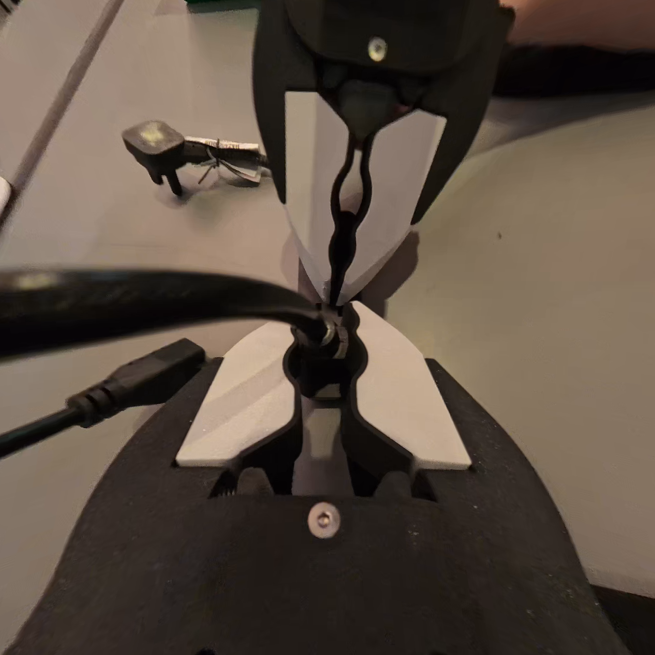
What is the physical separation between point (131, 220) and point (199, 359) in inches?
6.03

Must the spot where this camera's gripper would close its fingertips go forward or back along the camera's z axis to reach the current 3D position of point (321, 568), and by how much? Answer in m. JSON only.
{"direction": "back", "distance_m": 0.100}

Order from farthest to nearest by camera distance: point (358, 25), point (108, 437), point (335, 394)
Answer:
point (108, 437) → point (335, 394) → point (358, 25)

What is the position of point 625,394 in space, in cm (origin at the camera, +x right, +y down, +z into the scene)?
(15.8, 3.5, 14.6)

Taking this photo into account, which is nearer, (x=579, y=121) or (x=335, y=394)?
(x=335, y=394)

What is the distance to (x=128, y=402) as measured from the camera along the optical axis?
0.142 meters

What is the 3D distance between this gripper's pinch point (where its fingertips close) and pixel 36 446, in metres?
0.218

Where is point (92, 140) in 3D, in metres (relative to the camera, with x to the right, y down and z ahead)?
(-0.231, -0.184, 0.270)

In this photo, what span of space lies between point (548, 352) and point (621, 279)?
0.215 feet

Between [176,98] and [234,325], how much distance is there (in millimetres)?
255

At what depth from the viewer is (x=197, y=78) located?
27.7 cm

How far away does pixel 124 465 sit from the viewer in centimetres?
6.1

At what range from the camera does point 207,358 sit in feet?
0.610

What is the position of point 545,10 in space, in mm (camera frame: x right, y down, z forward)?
(131, -191, 165)

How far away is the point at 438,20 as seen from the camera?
0.304ft

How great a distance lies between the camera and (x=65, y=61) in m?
0.319

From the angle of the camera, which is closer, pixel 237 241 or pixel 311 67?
pixel 311 67

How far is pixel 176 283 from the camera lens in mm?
43

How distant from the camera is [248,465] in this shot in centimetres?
6.4

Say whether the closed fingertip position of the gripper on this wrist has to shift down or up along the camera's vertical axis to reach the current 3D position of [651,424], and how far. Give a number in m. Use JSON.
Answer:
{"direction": "down", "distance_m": 0.058}

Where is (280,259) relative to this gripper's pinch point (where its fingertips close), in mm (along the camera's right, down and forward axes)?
(-33, -41, 57)

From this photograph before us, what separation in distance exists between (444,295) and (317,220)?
0.321 feet

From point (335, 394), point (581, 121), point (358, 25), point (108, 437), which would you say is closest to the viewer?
point (358, 25)

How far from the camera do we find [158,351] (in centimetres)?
15.9

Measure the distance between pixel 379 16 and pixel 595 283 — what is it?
0.179 meters

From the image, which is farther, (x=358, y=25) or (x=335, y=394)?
(x=335, y=394)

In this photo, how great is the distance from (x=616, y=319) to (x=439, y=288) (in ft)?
0.320
